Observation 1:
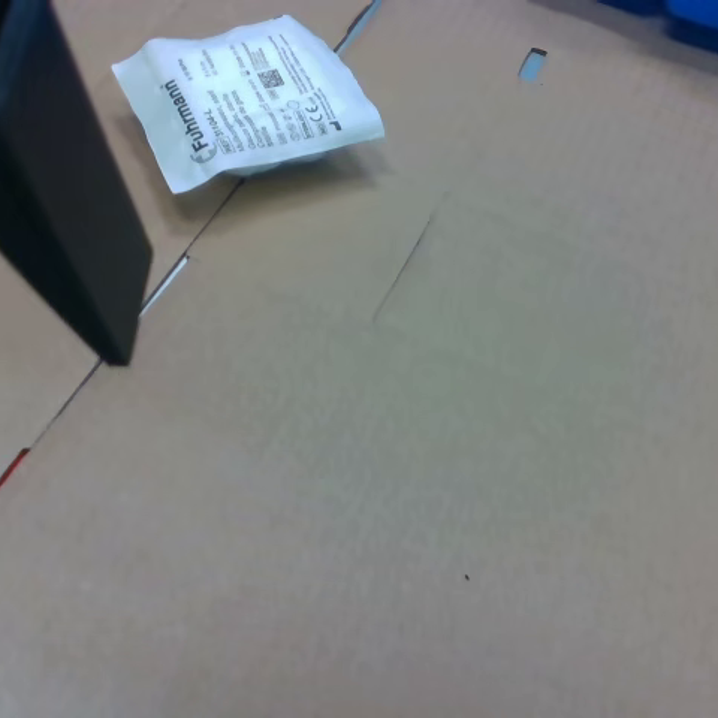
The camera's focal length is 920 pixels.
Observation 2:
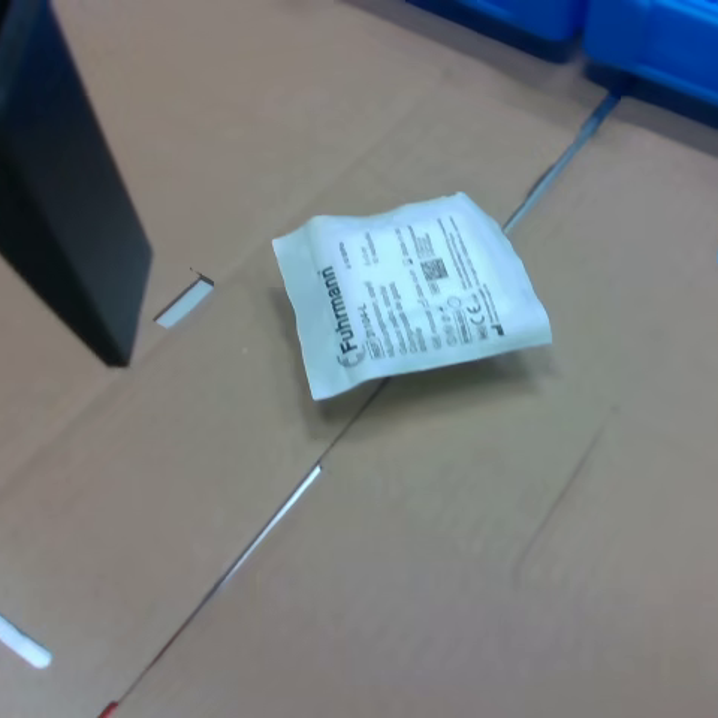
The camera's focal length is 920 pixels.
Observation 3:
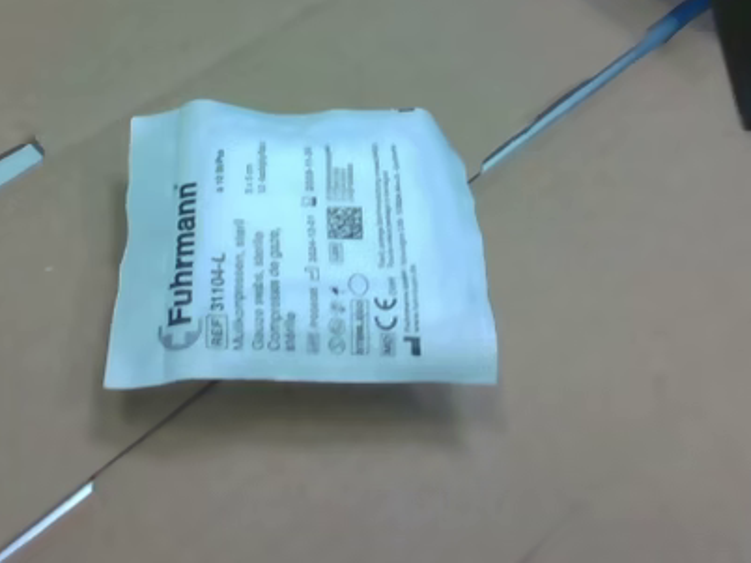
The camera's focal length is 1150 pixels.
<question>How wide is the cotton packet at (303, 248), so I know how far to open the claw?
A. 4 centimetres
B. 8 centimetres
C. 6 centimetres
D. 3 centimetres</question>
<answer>B.</answer>
